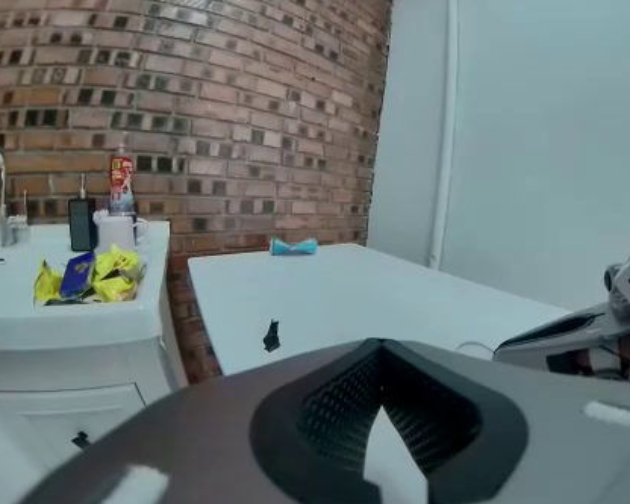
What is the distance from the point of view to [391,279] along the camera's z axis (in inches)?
22.07

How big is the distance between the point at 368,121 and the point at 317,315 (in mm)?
956

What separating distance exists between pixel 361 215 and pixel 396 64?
0.800 metres

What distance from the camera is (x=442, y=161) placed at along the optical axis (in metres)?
0.714

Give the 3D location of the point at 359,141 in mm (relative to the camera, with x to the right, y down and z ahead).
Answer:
(190, -515, 972)

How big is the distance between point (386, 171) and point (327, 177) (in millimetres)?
293

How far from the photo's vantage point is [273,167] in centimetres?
82.2

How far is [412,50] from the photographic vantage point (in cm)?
76.2

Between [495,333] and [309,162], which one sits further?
[309,162]

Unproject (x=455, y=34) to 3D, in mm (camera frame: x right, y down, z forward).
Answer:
(506, -891, 558)

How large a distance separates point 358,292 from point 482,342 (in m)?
0.261

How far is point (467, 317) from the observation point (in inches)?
14.43

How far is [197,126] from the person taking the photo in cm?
65.8

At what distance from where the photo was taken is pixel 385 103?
94.6cm

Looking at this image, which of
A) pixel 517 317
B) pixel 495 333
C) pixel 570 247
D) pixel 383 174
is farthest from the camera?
pixel 383 174

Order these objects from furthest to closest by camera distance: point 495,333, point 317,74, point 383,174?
point 383,174 > point 317,74 > point 495,333

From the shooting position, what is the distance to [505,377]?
0.171ft

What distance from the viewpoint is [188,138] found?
657 mm

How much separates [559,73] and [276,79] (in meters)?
0.982

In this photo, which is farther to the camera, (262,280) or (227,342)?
(262,280)

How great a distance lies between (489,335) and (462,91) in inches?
33.85

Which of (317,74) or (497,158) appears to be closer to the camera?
(497,158)

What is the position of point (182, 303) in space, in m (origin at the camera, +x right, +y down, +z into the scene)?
(-0.465, 0.181, 0.789)
